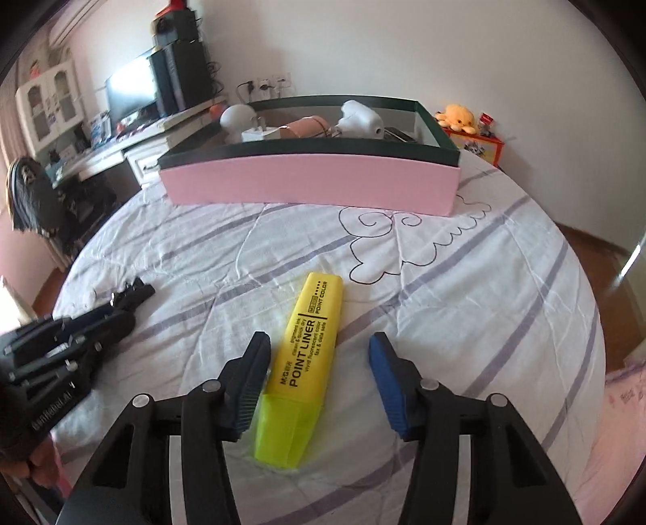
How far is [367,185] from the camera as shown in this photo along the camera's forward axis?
181 mm

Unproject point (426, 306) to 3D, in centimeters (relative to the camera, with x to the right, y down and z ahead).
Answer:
(6.1, 1.7, 12.9)

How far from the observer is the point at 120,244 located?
0.196 m

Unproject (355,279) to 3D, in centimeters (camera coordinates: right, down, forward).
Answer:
(2.2, 0.2, 14.7)

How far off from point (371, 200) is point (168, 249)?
6.76 inches

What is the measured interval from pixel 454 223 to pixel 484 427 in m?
0.160

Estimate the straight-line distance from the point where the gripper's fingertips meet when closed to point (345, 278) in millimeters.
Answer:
43

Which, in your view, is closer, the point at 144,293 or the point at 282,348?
the point at 282,348

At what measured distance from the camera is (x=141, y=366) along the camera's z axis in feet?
0.373

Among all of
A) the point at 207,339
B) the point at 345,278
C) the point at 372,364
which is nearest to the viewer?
the point at 372,364

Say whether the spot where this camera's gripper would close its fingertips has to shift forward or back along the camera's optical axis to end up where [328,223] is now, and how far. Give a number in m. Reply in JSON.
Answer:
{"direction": "forward", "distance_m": 0.055}

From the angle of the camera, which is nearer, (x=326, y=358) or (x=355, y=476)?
(x=355, y=476)

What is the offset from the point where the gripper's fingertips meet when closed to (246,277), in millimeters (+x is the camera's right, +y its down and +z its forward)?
(-47, -36, 26)

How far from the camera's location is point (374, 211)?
0.190 meters

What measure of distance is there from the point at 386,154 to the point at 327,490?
0.200 m

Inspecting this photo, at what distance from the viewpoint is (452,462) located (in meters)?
0.041

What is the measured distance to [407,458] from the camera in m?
0.079

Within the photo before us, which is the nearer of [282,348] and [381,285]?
[282,348]

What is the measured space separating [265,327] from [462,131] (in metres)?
1.169

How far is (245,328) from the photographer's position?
131mm

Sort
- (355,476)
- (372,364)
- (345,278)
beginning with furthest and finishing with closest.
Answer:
(345,278) > (372,364) > (355,476)

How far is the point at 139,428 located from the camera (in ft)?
0.163

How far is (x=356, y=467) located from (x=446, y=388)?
0.166 ft

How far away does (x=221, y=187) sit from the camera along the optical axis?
0.209m

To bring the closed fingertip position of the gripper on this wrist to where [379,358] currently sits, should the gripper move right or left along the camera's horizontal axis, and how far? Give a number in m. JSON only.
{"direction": "right", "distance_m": 0.025}

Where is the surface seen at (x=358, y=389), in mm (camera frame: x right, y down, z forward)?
(19, 52, 104)

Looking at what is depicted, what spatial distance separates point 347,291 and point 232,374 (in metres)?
0.082
